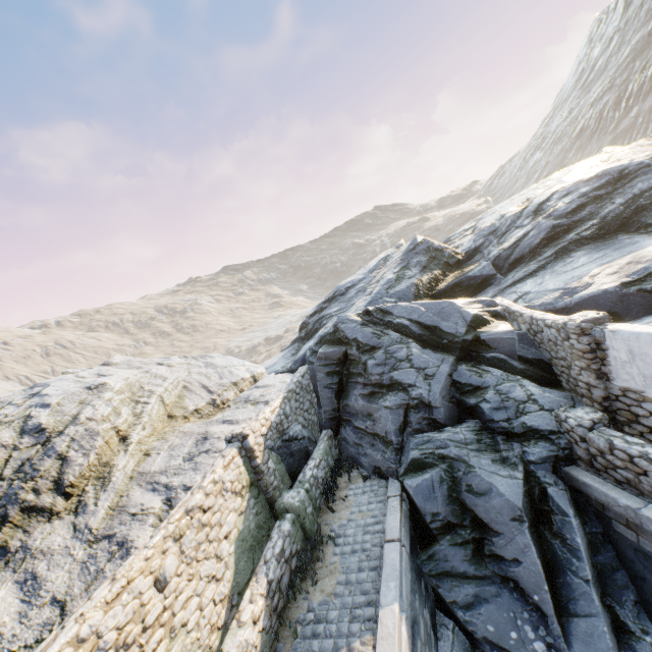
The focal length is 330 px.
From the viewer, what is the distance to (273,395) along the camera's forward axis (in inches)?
537

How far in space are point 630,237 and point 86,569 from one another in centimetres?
2028

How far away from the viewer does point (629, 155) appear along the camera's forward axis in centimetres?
1633

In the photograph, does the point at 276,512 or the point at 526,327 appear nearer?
the point at 276,512

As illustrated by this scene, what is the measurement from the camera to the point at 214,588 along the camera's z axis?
6.41m

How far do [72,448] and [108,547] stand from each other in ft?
14.7

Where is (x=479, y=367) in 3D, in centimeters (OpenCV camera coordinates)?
(453, 122, 962)

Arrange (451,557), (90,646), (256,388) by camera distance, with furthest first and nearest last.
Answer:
(256,388), (451,557), (90,646)

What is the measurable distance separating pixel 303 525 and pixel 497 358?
7.19m

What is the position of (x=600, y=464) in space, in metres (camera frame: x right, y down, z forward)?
(5.85, 2.94, 6.95)

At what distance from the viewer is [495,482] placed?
7488 mm

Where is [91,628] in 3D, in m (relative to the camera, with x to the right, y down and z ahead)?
(-3.20, 4.12, 4.45)

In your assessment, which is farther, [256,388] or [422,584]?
[256,388]

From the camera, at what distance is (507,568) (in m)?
7.31

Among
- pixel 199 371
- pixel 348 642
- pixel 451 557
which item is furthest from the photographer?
pixel 199 371

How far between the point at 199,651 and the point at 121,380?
39.6 feet

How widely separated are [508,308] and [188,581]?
11.6m

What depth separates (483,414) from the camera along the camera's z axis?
865 centimetres

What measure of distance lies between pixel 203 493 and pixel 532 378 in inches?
361

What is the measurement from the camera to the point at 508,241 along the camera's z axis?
16.4 meters

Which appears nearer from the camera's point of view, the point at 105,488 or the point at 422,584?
the point at 422,584

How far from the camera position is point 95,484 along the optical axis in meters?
9.81

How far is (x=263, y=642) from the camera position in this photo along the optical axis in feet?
19.8
